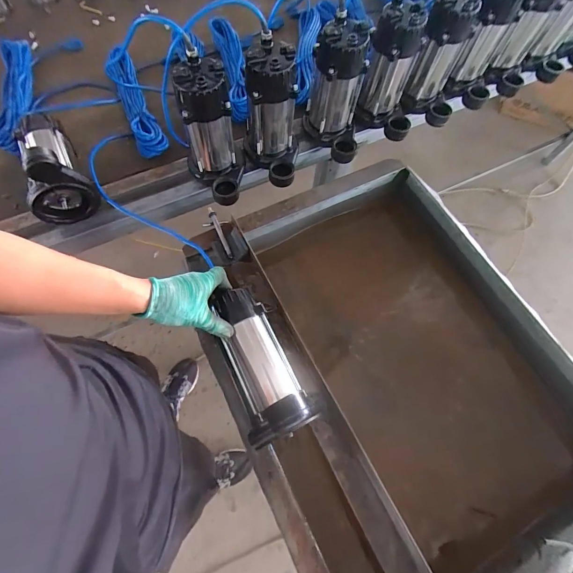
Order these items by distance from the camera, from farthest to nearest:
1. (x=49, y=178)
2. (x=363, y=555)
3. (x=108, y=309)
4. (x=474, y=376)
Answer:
(x=474, y=376) → (x=363, y=555) → (x=49, y=178) → (x=108, y=309)

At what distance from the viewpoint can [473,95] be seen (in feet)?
2.786

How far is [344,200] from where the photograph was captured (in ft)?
2.567

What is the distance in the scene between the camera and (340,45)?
0.610m

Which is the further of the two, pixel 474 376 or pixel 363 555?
pixel 474 376

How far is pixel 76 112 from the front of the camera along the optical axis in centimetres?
77.2

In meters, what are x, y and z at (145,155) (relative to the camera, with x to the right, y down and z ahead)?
(-0.329, -0.305, 0.759)

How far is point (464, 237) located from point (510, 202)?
1324 mm

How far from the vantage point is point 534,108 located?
78.61 inches

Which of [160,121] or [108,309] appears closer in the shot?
[108,309]

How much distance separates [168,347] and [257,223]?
90.8 cm

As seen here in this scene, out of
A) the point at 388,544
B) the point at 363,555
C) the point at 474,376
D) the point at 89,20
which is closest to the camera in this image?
the point at 388,544

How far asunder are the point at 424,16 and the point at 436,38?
0.091 metres

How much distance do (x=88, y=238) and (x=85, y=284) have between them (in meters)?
0.395

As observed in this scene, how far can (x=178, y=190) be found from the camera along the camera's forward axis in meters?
0.722

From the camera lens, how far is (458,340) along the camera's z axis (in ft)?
2.608

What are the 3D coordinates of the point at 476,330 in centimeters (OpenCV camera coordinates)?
(43.4, 9.9, 79.8)

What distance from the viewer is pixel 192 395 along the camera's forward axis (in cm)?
137.6

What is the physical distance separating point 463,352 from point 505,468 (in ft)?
0.770

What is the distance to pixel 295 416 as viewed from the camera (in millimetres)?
413

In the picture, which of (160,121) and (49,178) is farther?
(160,121)

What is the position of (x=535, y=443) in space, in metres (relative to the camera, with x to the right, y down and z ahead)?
(0.518, 0.325, 0.740)

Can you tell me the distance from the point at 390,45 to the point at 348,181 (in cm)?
27.7
